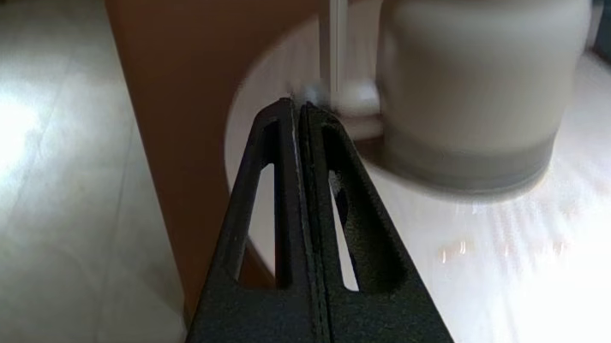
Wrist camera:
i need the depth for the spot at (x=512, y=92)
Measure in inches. Maybe 14.6 in.
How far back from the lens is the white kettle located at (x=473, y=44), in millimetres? Depth: 354 mm.
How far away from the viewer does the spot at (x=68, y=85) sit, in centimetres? I'd estimate 149.0 cm.
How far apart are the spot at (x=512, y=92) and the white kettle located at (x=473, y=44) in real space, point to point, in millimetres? Somewhere around 43 mm.
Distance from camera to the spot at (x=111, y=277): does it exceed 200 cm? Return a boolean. false
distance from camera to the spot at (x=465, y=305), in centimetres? Close to 35.6 cm.
